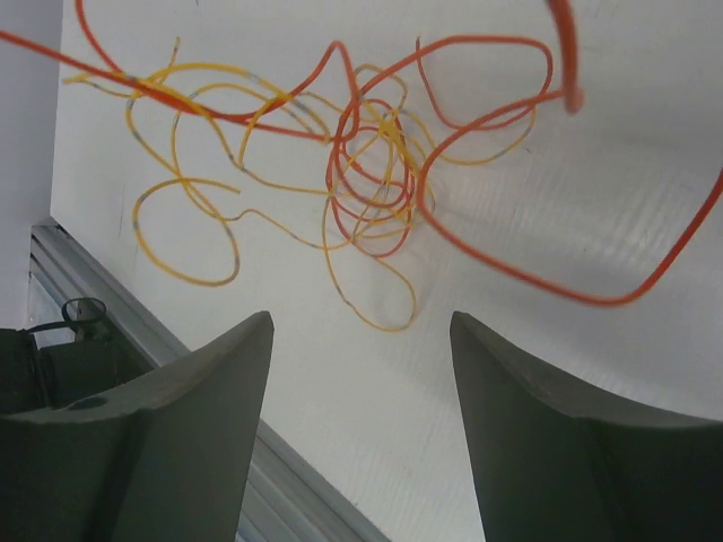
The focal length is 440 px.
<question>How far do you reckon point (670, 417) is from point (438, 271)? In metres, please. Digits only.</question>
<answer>0.157</answer>
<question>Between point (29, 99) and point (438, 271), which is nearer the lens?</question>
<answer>point (438, 271)</answer>
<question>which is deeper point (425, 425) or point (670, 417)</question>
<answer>point (425, 425)</answer>
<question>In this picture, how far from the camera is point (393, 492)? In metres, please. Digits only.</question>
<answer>0.251</answer>
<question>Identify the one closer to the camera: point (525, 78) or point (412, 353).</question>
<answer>point (525, 78)</answer>
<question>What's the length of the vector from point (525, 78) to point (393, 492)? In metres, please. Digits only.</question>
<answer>0.225</answer>
